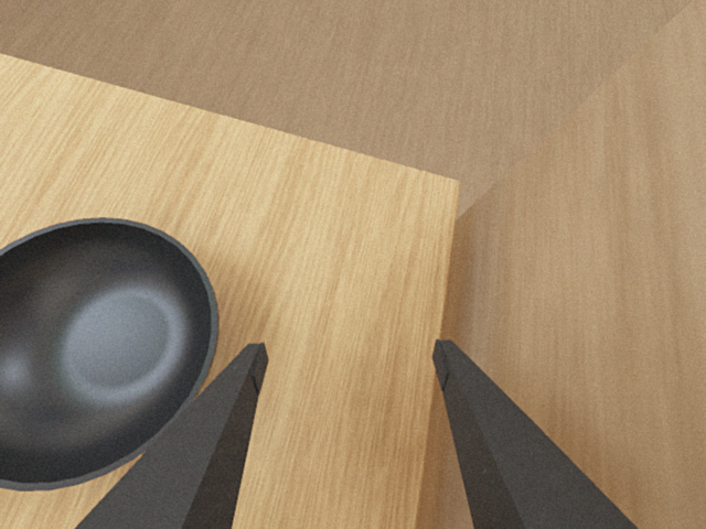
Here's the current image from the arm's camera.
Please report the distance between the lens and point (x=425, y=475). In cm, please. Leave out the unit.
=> 24.5
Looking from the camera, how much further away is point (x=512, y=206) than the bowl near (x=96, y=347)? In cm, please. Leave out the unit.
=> 4.5
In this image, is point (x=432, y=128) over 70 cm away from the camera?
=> Yes.
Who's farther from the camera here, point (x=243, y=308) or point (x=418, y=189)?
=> point (x=418, y=189)
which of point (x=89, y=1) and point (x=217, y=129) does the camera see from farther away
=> point (x=89, y=1)
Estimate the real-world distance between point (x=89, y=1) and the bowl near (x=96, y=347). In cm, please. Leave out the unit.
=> 176.1
